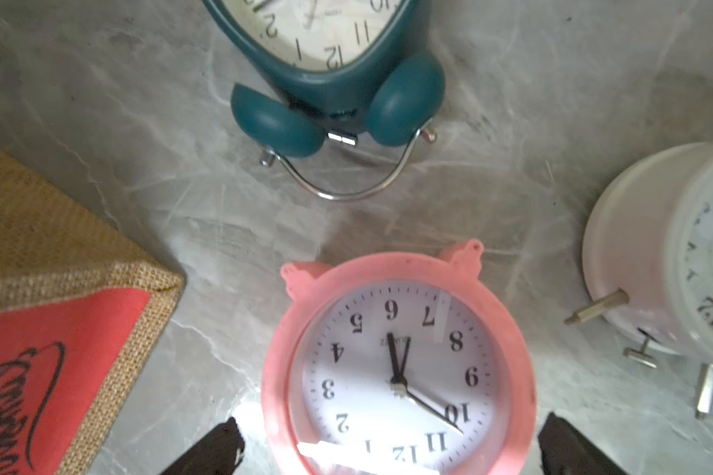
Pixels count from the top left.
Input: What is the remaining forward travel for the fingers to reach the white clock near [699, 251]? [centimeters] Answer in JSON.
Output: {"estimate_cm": 3.9}
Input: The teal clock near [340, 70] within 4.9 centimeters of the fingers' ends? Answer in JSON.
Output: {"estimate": false}
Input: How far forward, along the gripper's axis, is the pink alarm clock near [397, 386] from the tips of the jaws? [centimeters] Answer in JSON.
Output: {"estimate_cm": 2.4}
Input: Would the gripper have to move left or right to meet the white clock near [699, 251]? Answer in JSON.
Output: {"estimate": "right"}
